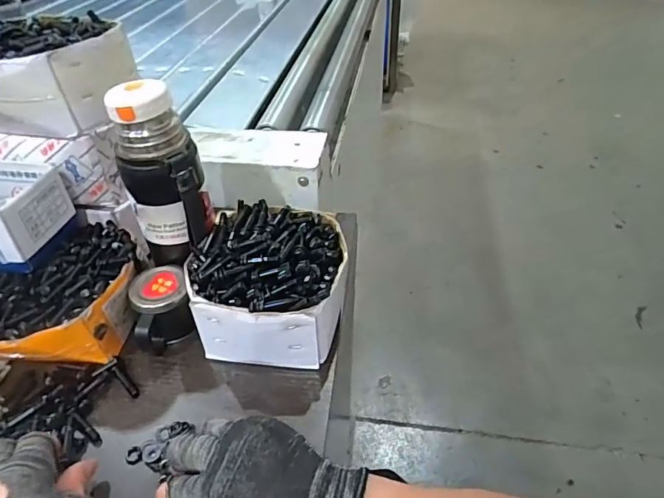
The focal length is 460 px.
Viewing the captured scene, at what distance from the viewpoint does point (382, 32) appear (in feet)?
7.231

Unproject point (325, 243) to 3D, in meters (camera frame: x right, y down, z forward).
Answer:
(-0.007, -0.006, 0.465)

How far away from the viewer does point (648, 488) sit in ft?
3.385

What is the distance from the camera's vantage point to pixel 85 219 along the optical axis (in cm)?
50.2

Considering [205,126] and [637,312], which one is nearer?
[205,126]

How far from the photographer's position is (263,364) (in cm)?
43.6

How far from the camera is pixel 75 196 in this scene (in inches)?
19.08

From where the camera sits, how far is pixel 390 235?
151.3 centimetres

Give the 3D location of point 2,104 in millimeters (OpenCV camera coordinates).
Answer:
(-314, -137, 428)

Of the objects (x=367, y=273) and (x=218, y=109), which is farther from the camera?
(x=367, y=273)

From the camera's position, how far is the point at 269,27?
1135 mm

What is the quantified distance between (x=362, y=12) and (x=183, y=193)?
3.247 ft

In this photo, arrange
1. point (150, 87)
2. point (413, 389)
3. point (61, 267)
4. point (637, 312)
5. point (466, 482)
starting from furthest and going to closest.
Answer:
point (637, 312) → point (413, 389) → point (466, 482) → point (61, 267) → point (150, 87)

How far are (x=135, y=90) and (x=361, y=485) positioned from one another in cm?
36.4

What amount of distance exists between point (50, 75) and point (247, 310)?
283 millimetres

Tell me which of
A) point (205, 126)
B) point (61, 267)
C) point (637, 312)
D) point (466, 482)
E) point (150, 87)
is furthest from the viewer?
point (637, 312)

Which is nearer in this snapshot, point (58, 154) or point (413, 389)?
point (58, 154)

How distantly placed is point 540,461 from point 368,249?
31.58 inches

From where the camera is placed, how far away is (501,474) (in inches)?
39.45

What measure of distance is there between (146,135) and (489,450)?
0.984 meters

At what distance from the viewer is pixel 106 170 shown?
0.479 meters

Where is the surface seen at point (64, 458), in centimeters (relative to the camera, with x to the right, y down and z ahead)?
(-22.1, 17.3, 37.1)

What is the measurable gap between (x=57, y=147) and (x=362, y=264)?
122.1 centimetres
